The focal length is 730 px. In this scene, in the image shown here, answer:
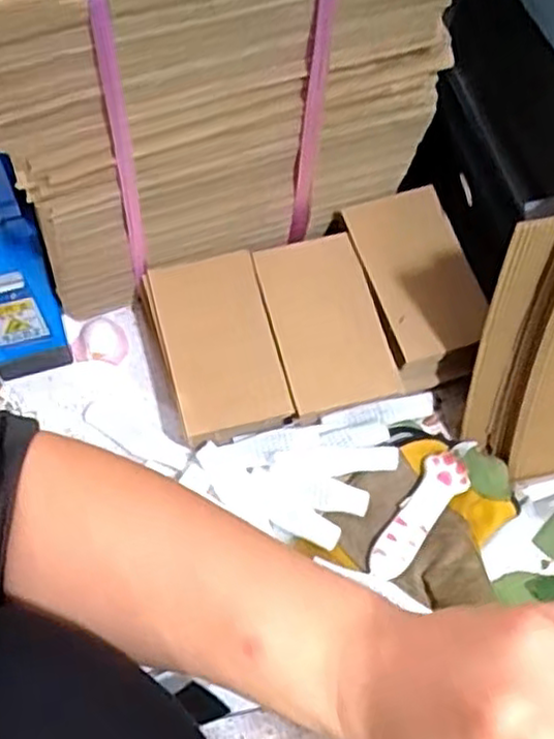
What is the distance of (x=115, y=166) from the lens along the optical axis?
1.565 ft

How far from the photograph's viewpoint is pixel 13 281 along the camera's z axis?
497 mm

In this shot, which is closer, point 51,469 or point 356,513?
point 51,469

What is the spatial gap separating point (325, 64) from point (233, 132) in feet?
0.231

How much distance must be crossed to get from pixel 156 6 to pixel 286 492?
1.086 feet

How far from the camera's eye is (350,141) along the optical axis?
21.81 inches

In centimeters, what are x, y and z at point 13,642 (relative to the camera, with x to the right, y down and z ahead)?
(-7.8, 8.1, 20.6)

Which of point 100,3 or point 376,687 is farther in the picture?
point 100,3

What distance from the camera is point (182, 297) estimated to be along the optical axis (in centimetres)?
58.4

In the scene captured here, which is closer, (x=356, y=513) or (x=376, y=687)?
(x=376, y=687)

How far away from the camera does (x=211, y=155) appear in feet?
1.667

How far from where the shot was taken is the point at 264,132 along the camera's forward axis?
0.510 m

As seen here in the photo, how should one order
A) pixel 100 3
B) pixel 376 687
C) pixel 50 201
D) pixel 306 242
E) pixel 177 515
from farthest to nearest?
pixel 306 242
pixel 50 201
pixel 100 3
pixel 177 515
pixel 376 687

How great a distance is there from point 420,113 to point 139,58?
0.229 m

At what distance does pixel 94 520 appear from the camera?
0.278 metres

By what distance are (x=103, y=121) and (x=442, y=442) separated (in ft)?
1.118

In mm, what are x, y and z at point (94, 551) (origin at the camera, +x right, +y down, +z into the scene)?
(-68, 68, 266)

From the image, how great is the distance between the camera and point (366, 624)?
0.773ft

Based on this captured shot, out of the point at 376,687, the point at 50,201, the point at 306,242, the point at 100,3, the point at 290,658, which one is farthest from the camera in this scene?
the point at 306,242

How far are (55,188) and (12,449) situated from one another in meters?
0.235

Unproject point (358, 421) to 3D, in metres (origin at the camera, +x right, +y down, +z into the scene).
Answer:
(0.064, 0.042, 0.589)

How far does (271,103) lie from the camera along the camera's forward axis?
489mm

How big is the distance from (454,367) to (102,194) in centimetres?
29.3
